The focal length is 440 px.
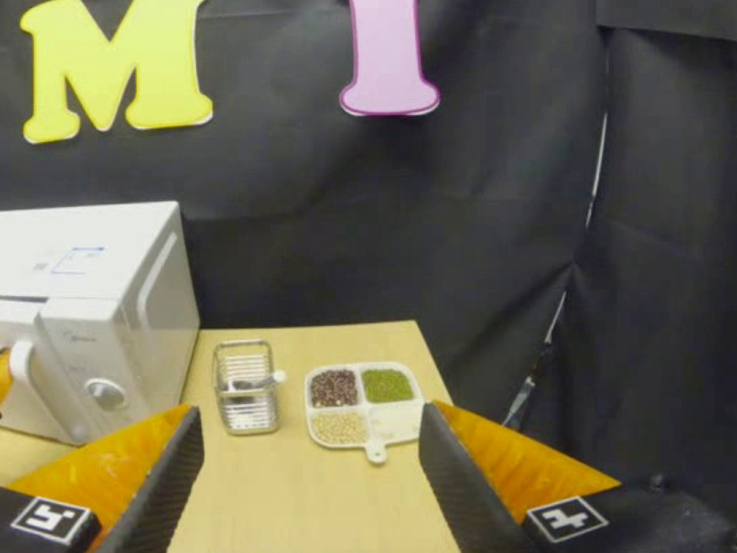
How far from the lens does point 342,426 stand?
0.547m

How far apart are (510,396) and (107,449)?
134.2 centimetres

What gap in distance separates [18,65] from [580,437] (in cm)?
160.9

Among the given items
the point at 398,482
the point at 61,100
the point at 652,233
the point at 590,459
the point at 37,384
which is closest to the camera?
the point at 37,384

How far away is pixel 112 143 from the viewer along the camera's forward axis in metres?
0.633

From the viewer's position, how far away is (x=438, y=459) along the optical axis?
0.406 ft

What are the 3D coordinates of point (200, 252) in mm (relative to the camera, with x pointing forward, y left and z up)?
(776, 316, 50)

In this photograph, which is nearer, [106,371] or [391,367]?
[106,371]

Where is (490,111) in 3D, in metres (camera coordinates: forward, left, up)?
(0.777, -0.252, 0.359)

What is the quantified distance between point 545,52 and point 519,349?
0.848m

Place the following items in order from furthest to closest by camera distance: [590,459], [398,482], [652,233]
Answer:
[590,459] → [652,233] → [398,482]

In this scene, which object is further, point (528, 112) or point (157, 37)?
point (528, 112)

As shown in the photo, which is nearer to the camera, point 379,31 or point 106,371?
point 106,371

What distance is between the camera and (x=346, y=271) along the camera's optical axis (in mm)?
872

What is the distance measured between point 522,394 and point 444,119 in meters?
0.988

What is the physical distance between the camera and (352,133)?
0.736 m

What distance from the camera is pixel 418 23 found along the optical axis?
657mm

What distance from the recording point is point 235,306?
0.852m

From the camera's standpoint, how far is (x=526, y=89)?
0.770m

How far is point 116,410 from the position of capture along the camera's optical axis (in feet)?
1.299

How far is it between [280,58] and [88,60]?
34.8 centimetres

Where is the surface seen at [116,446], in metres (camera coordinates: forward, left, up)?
(0.102, 0.070, -0.059)

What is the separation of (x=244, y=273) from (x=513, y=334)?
713mm
